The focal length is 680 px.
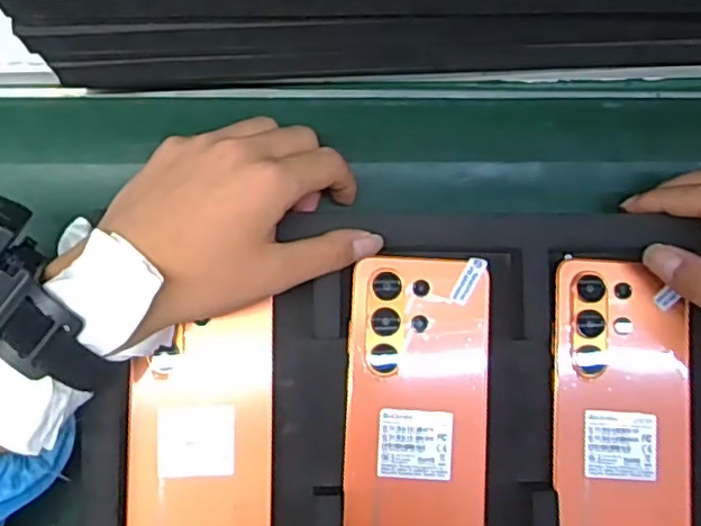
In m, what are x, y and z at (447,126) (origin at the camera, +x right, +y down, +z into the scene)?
(0.059, -0.083, 0.421)

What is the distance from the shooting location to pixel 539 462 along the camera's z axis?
0.386 metres

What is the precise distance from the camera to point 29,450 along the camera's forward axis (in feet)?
0.979

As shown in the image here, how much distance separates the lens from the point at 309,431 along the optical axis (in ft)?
1.236

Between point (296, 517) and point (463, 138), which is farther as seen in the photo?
point (463, 138)

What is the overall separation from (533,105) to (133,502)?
1.067ft

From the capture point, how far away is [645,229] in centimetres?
39.1

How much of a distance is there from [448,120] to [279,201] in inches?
5.64

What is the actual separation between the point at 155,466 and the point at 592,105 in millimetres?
336

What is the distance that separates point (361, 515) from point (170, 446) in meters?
0.110

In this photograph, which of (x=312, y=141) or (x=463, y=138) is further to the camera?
(x=463, y=138)

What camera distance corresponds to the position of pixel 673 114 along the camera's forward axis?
43.5 centimetres

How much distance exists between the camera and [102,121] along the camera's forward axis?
399 mm

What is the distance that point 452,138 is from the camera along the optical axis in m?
0.422

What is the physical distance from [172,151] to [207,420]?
14.6 cm

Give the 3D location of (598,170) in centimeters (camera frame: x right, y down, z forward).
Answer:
(15.2, -5.7, 42.9)

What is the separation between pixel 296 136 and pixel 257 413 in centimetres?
15.1

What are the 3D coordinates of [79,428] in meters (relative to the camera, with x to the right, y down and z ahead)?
(-0.143, 0.087, 0.354)

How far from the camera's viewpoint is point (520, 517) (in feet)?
1.262

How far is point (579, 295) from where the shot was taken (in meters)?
0.394

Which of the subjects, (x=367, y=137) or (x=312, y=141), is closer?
(x=312, y=141)
